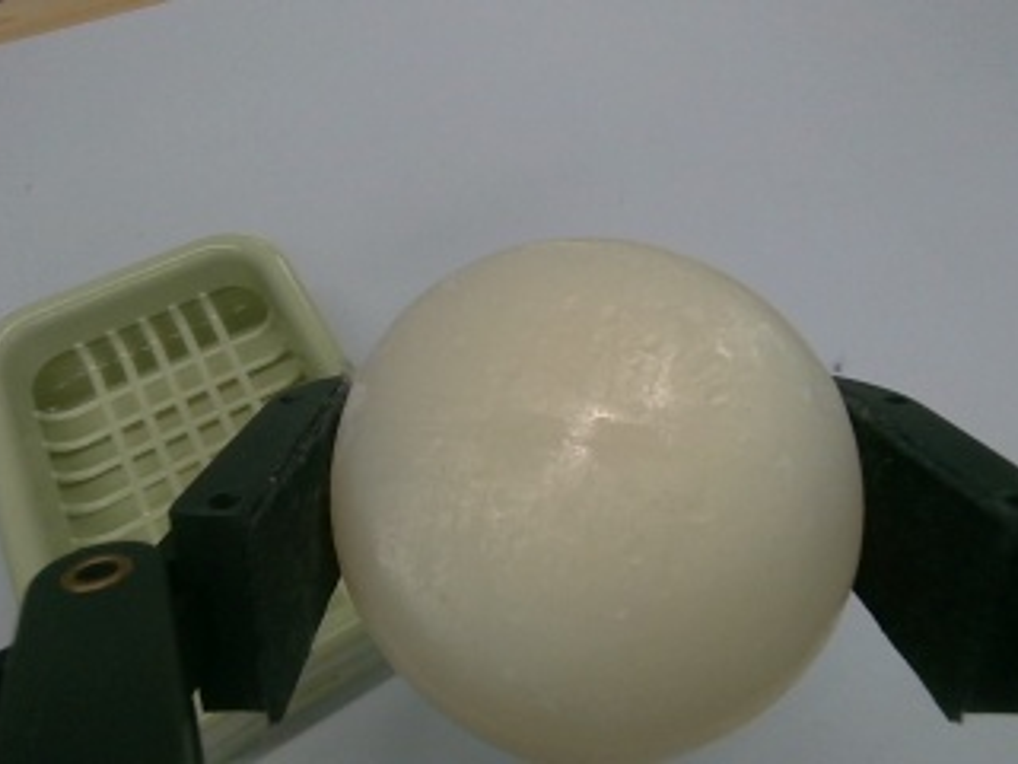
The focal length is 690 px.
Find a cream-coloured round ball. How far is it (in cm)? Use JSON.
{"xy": [596, 469], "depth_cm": 7.2}
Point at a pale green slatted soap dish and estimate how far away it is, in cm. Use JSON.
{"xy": [122, 374], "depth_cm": 19.2}
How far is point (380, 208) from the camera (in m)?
0.25
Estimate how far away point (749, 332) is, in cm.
8.0
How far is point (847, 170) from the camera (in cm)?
27.0
